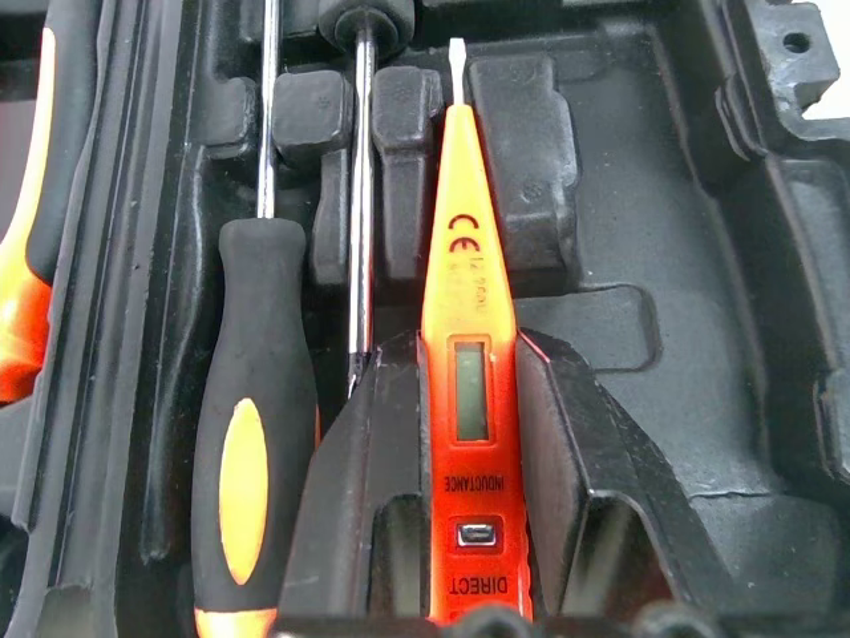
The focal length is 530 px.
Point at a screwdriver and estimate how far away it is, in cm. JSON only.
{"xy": [258, 408], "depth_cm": 9.2}
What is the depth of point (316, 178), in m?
0.117
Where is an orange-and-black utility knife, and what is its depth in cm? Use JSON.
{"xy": [69, 60], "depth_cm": 11.6}
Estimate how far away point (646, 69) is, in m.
0.127
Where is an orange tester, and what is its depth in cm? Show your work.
Pixel: (480, 538)
Endpoints: (421, 333), (515, 327)
Size in pixels = √((515 − 421)² + (333 − 327)²) = 94 px
Actual size ≈ 1.6 cm
Distance = focal length × actual size ÷ size in pixels = 530 × 1.6 ÷ 94 = 9.0 cm
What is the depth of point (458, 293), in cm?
9.1
